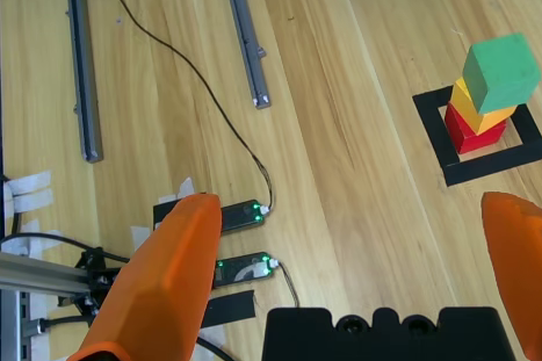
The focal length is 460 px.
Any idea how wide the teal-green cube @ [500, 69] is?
2.1in

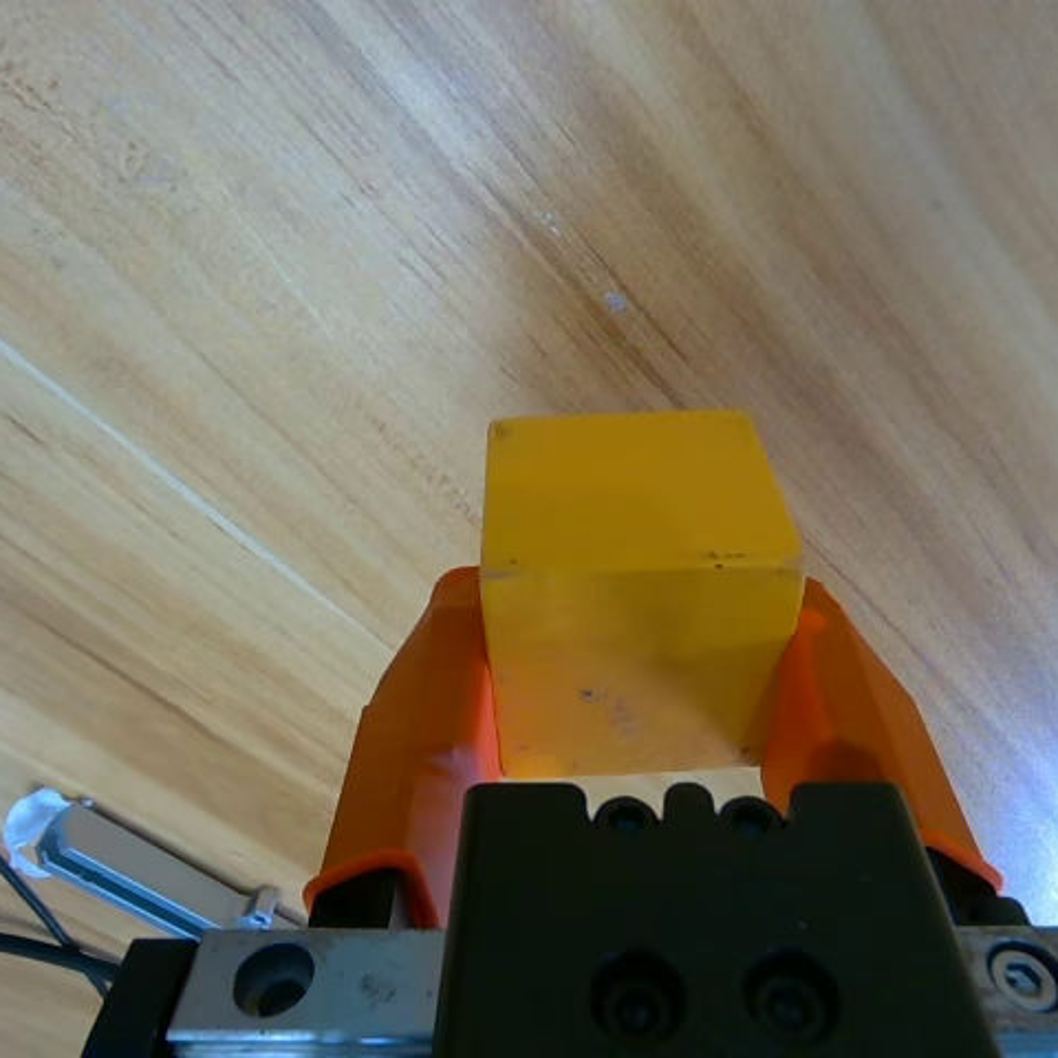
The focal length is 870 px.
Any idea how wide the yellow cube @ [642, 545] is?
1.6in

